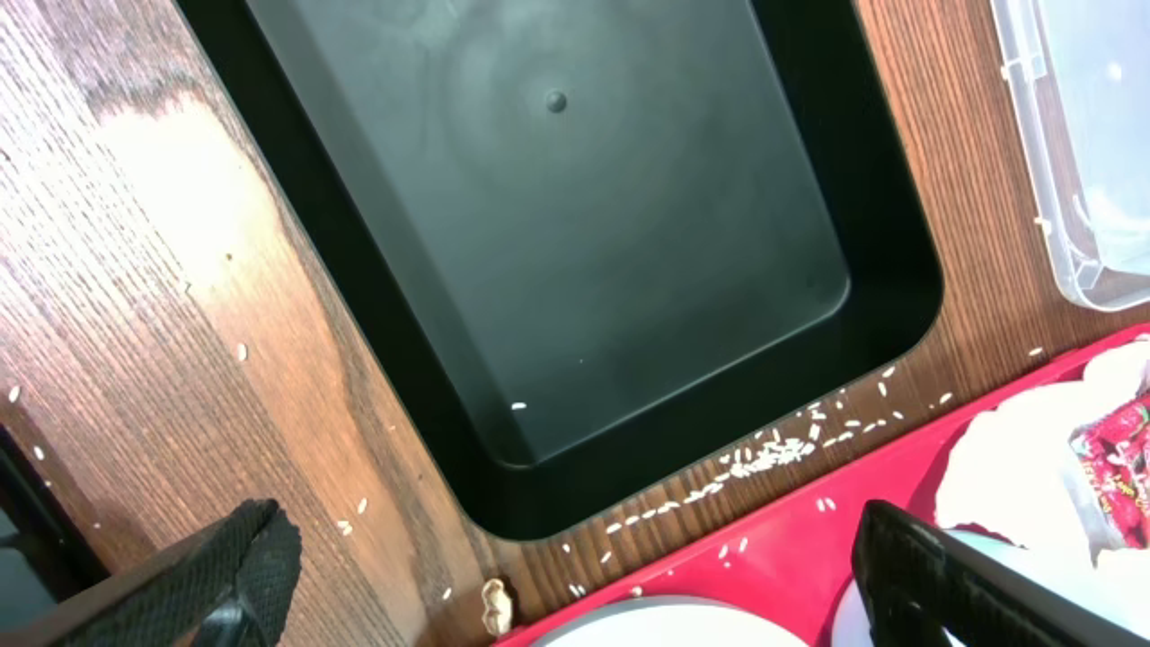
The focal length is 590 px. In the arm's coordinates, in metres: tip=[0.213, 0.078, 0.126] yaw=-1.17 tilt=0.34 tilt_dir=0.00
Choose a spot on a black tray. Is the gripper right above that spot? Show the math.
Black tray: at (597, 186)
Spot straight below the gripper: (524, 361)
Offset right in the picture ≈ 0.028 m
Offset up in the picture ≈ 0.069 m
Picture right, in the arm's axes = (cos(yaw), sin(yaw)) = (cos(-1.17), sin(-1.17)) = (0.390, -0.921)
Picture up, in the arm's axes = (-sin(yaw), cos(yaw)) = (0.921, 0.390)
Move = offset right × picture right + offset up × picture up = 0.028 × (0.390, -0.921) + 0.069 × (0.921, 0.390) = (0.074, 0.001) m
Target = tip + move = (0.213, 0.078) + (0.074, 0.001) = (0.287, 0.079) m
Distance to move = √(0.074² + 0.001²) = 0.074 m
Lined up (within 0.02 m)? 0.074 ≥ 0.02, so no
